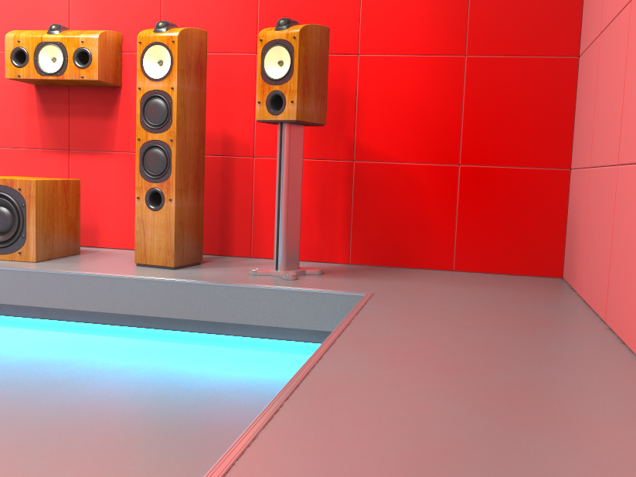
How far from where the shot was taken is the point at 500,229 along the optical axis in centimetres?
316

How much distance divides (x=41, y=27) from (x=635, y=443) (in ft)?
11.3

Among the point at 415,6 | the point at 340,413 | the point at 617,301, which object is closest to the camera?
the point at 340,413

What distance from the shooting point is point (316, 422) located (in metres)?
1.21

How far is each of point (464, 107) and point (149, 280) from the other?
5.28ft

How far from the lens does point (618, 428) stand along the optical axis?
123cm

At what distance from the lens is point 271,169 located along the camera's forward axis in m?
3.38

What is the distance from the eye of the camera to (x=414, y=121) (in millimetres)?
3209

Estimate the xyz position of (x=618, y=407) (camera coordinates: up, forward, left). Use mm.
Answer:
(-336, 1350, -600)

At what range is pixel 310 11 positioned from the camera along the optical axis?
3.27 metres

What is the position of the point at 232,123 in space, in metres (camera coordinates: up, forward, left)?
(0.57, 3.40, 0.42)

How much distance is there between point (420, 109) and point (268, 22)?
851 mm

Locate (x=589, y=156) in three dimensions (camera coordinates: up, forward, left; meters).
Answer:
(0.32, 2.62, -1.05)

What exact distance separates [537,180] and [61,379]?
2.16m

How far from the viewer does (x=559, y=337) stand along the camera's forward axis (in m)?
1.94

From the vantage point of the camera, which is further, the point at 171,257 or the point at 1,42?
the point at 1,42

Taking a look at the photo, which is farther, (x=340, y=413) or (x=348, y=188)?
(x=348, y=188)

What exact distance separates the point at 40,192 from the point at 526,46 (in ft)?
7.37

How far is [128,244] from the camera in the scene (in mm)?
3577

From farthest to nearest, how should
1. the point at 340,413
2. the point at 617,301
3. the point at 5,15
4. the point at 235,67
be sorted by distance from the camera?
the point at 5,15, the point at 235,67, the point at 617,301, the point at 340,413

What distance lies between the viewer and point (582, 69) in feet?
9.59

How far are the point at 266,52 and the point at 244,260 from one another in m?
1.04

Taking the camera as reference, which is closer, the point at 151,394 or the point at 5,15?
the point at 151,394
